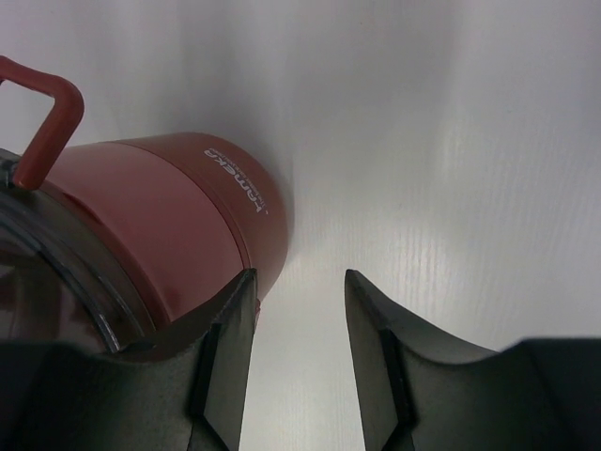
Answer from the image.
Q: Which is at less depth: the spot at pixel <312, 158> or the raised latch at <58, 125>?
A: raised latch at <58, 125>
Q: Please report the distance between the lens and the spot at pixel <418, 293>. Measure in cm. Just the number.
A: 27.4
Q: Tell me the distance between the camera and the spot at pixel <494, 209>. Measure in cm. Just the number.
A: 24.0
